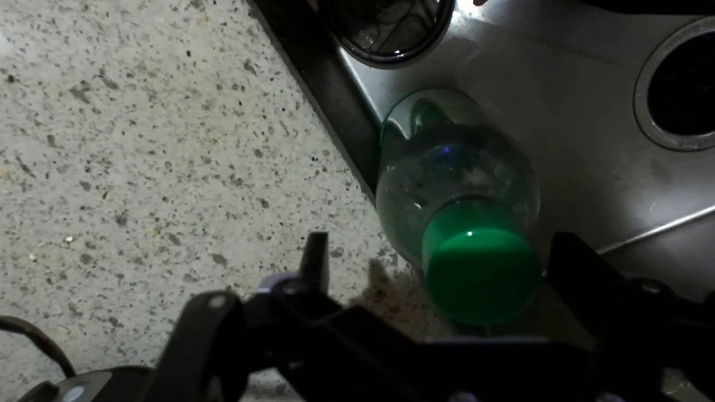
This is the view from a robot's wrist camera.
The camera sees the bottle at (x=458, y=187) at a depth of 17.8 cm.
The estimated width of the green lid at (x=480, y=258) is 3.9 cm.
